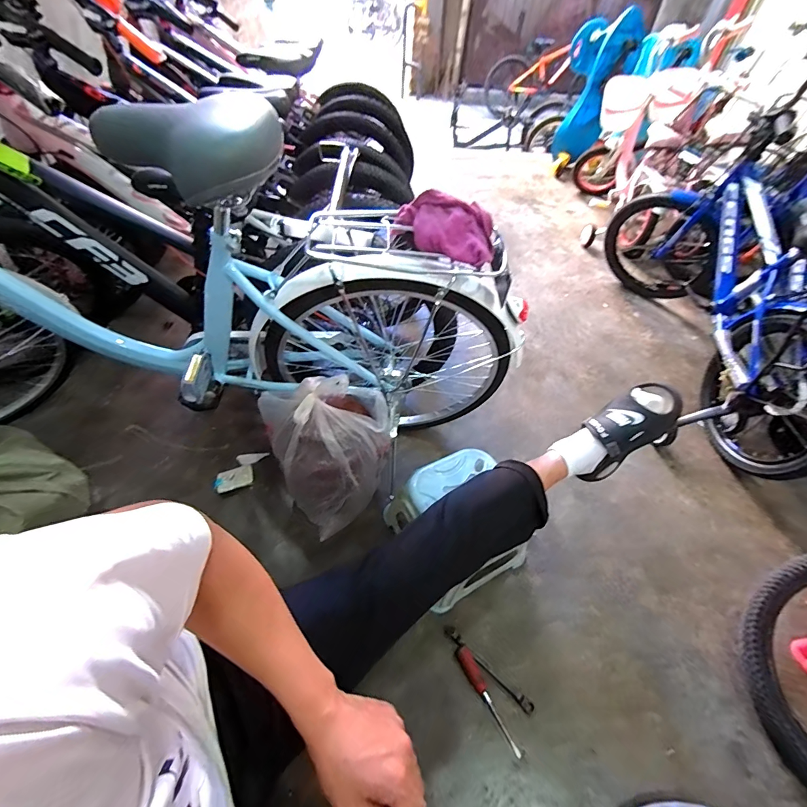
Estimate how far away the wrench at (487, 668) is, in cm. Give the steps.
Edge pixels: (445, 627), (533, 711)
Real size across the line of sight ≈ 25.4 cm
Size in pixels = √((533 − 445)² + (711 − 627)²) = 122 px
Focal length ≈ 380 px
Depth = focal length × real size ÷ size in pixels = 380 × 25.4 ÷ 122 = 79.1 cm
